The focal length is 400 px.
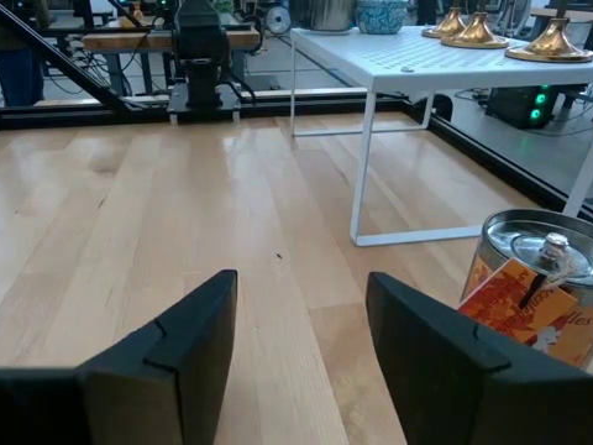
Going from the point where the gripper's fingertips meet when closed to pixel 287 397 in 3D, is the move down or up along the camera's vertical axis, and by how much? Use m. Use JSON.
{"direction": "down", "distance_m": 0.085}

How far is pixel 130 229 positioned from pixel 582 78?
1.347ft

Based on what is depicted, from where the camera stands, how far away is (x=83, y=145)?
22.88 inches

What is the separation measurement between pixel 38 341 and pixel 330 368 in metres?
0.199

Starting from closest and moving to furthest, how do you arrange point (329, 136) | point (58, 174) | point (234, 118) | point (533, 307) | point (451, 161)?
point (533, 307)
point (58, 174)
point (451, 161)
point (329, 136)
point (234, 118)

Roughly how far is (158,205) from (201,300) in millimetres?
372

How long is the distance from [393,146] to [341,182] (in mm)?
154

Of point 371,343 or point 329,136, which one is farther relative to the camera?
point 329,136

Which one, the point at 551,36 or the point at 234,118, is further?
the point at 234,118

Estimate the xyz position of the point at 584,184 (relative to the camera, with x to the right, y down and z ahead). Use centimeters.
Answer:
(27.2, -3.6, 39.5)

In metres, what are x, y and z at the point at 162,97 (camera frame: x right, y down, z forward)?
(-0.252, -0.235, 0.733)

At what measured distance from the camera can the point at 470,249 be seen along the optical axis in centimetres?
37.9

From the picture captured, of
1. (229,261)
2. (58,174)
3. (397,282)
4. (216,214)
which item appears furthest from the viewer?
(58,174)

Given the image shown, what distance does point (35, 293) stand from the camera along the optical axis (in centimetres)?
30.3

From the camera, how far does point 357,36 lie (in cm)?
47.5

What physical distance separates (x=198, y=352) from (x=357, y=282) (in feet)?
0.896

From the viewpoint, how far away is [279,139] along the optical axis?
0.618m

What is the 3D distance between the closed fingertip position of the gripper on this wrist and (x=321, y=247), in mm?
264

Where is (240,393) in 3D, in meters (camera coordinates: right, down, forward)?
(-0.034, 0.103, 0.238)

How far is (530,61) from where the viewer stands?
0.348m

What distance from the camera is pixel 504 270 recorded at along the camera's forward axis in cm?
20.5

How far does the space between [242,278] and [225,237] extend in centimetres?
6.3

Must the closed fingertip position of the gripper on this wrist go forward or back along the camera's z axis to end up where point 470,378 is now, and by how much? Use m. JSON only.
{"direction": "back", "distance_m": 0.046}

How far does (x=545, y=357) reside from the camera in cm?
6.5

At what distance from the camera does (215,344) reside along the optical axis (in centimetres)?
8.0

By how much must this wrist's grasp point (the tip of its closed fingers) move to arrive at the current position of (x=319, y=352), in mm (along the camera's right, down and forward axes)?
(12, 68, 158)
